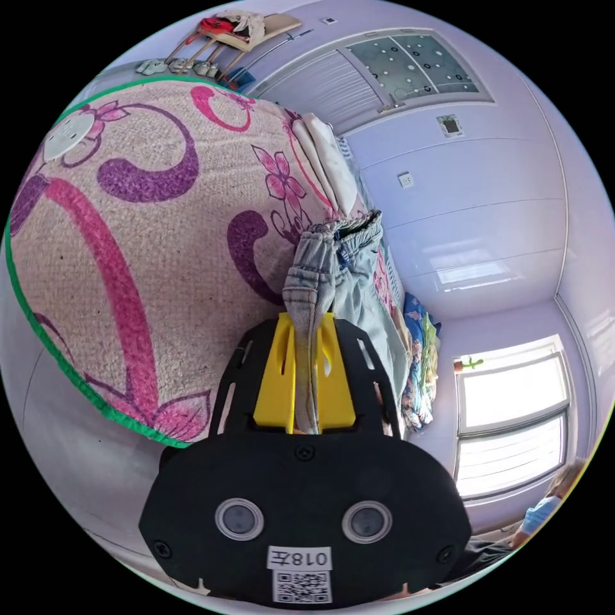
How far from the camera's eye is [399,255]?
63.04 inches

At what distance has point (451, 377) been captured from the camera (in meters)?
1.459

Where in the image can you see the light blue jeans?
[350,271]

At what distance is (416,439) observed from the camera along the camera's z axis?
1.236 metres

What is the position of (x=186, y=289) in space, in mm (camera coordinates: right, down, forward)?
(-97, -18, 122)

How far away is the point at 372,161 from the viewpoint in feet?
3.567

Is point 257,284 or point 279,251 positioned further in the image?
point 279,251

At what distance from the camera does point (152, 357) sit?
9.8cm

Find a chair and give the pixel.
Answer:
[279,25]

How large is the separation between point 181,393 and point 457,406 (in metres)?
2.073

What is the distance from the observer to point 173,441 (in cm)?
11.1

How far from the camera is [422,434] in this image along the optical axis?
1242mm

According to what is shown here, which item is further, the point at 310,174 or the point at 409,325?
the point at 409,325

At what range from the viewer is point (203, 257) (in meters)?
0.135

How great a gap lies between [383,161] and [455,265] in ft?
3.951

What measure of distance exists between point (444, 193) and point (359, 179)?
2.522 ft

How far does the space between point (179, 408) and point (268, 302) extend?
0.448ft

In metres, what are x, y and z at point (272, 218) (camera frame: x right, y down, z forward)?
(-0.051, -0.129, 0.226)

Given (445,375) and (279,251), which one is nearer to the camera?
(279,251)
